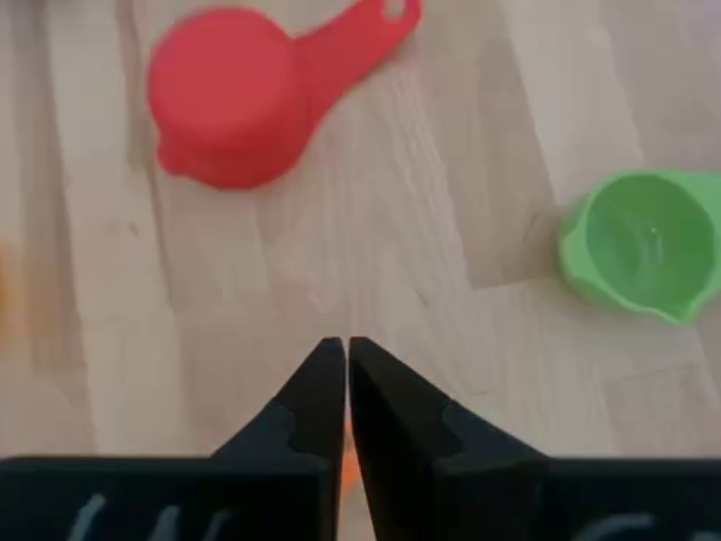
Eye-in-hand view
From the wrist camera view, is the handle at pixel (346, 47) on the gripper's left side? Answer yes or no.
no

Give the vertical distance between the gripper's pointing direction and the handle at pixel (346, 47) in the hand-mounted camera view.
up 75 mm

In the approach direction, what's the distance between the fingertips and the handle at pixel (346, 47)?
156 mm

